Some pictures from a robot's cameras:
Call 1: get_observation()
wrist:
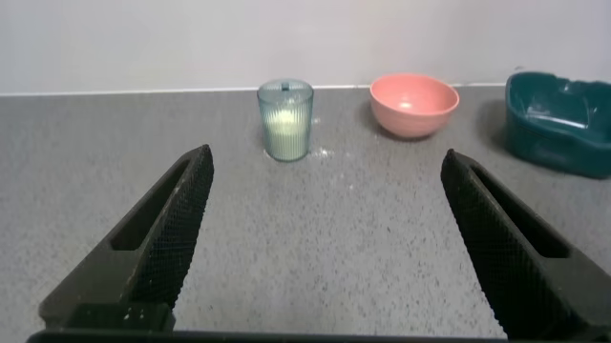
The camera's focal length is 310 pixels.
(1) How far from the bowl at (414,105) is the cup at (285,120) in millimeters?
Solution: 270
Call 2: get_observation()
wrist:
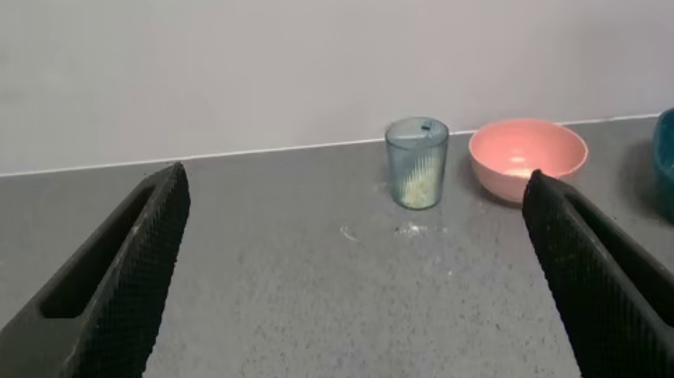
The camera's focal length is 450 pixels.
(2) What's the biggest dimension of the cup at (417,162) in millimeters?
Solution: 131
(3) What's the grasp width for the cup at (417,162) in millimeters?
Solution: 74
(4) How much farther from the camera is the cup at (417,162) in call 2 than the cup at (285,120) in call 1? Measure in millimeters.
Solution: 144
